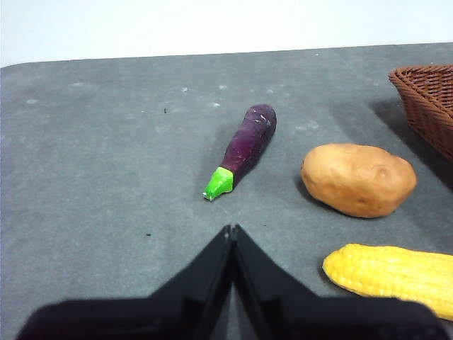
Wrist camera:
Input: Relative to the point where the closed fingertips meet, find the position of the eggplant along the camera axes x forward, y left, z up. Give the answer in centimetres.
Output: (20.8, -2.0, 5.9)
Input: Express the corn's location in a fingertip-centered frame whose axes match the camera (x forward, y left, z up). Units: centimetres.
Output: (7.3, -8.7, -3.7)
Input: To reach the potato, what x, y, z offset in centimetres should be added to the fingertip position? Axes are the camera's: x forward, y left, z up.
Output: (12.6, -10.5, 1.9)
